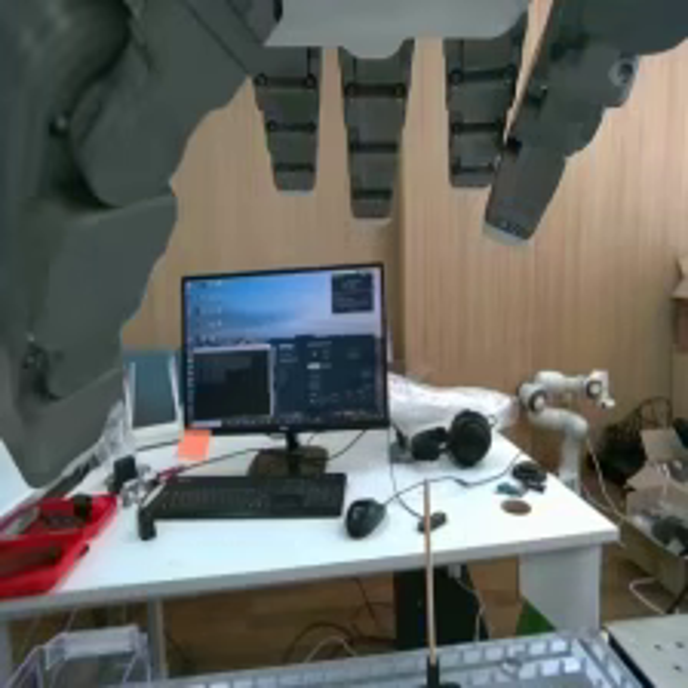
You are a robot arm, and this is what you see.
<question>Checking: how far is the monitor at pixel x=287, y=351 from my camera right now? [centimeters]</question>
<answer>Close to 110.5 cm.</answer>
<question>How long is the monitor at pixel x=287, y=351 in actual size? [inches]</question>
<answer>That's around 21.3 in.</answer>
